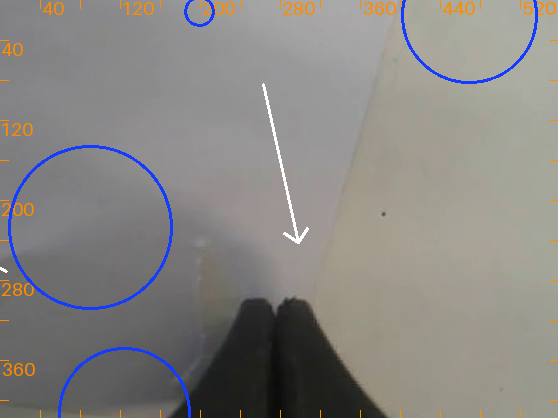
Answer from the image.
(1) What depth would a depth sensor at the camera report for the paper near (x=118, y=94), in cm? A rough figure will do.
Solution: 11 cm
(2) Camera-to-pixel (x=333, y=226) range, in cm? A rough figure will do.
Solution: 13 cm
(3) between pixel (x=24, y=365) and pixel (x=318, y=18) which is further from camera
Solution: pixel (x=318, y=18)
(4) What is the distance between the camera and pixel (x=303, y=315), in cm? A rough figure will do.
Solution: 11 cm
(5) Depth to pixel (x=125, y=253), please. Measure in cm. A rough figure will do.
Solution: 11 cm
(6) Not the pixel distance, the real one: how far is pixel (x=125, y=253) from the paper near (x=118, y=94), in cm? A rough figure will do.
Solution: 3 cm
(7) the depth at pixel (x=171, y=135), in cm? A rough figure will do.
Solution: 11 cm
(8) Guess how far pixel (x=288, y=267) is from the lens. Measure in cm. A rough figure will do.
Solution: 13 cm
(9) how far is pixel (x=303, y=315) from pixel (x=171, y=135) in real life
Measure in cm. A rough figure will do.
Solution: 4 cm
